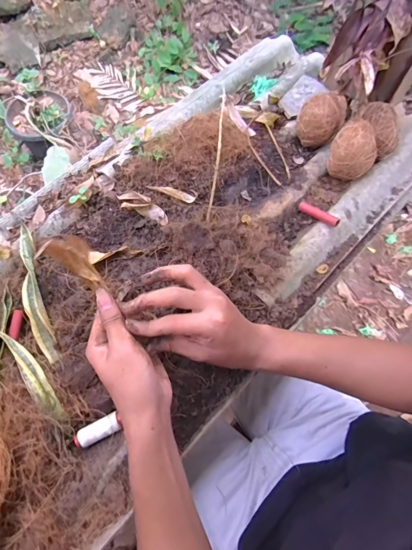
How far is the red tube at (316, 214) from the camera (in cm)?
45.7
